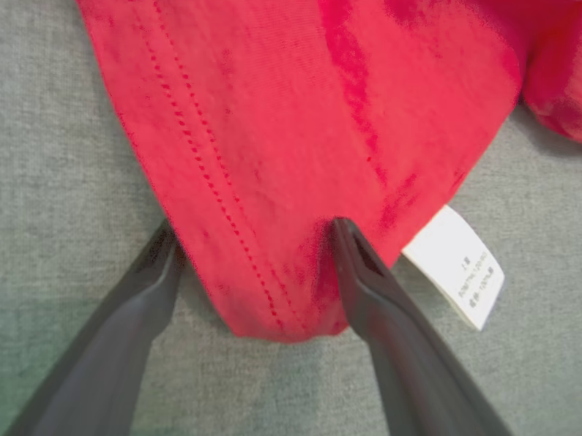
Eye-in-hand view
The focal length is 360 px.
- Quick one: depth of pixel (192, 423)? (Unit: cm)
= 9.2
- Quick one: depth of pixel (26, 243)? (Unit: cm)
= 7.4
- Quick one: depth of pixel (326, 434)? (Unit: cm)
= 11.1
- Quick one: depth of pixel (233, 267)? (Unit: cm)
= 9.3
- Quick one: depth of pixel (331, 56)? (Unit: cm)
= 11.5
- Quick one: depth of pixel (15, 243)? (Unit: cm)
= 7.3
